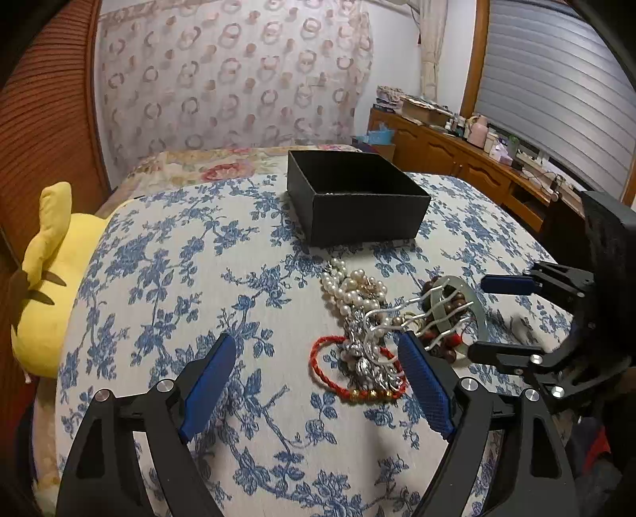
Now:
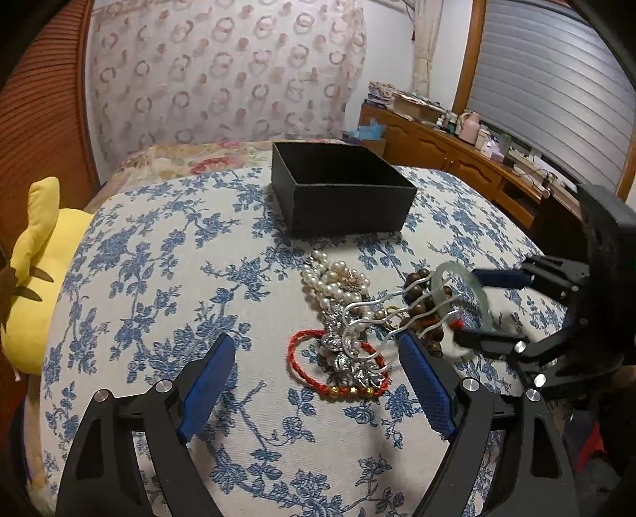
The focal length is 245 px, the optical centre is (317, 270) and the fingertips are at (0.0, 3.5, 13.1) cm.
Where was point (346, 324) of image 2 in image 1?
[367, 330]
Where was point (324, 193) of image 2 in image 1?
[342, 201]
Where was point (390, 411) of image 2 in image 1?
[407, 413]
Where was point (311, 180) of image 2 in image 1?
[329, 189]
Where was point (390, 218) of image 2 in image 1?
[404, 226]
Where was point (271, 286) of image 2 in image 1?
[292, 294]
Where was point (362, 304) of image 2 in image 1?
[381, 311]
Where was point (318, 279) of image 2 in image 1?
[338, 287]
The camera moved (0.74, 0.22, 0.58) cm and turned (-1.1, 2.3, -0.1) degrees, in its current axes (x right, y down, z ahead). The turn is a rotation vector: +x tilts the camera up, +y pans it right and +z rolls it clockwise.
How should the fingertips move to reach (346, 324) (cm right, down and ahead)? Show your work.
In image 1: (367, 330)
Lens distortion: small
Without the rotation = (367, 330) rotated by (1.1, -2.3, 0.1) degrees = (357, 325)
Disparity in x = 357 - 346 = 11 px
Pixels from centre = 357 - 317 = 40 px
Depth = (focal length * move right - pixels from centre * move ahead) / disparity = (245 * 0.74 - 40 * 0.58) / 11 = (181.3 - 23.2) / 11 = 158.1 / 11 = 14.4 cm
Right of the camera = (x - centre x) * depth / focal length = (346 - 317) * 14.4 / 245 = 1.7 cm
Down from the camera = (y - centre y) * depth / focal length = (324 - 270) * 14.4 / 245 = 3.2 cm
From the fingertips = (right, down, depth) - fingertips = (1.7, 3.2, 14.4) - (0.0, 3.5, 13.1) = (1.7, -0.3, 1.3) cm
Would closing now pinch that exact spot? maybe
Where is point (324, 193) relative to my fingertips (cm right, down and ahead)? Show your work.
In image 1: (342, 201)
Lens distortion: small
Without the rotation = (342, 201) rotated by (1.1, -2.3, 0.1) degrees = (332, 196)
Disparity in x = 332 - 324 = 8 px, too small to triangulate
Estimated depth ~ 19.8 cm
Right of the camera ~ 0.6 cm
Down from the camera ~ -6.5 cm
From the fingertips = (right, down, depth) - fingertips = (0.6, -6.5, 19.8) - (0.0, 3.5, 13.1) = (0.6, -10.0, 6.7) cm
Would closing now pinch that exact spot? no
